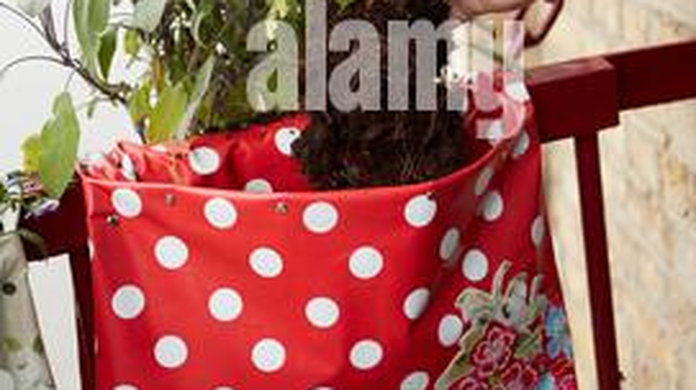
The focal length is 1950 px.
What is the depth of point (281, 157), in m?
1.40
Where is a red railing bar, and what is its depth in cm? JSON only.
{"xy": [607, 375], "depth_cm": 158.7}
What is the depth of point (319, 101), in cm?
134.3
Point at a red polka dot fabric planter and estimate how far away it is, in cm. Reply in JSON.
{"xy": [309, 309], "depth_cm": 139.2}
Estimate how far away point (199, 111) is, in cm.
138.9
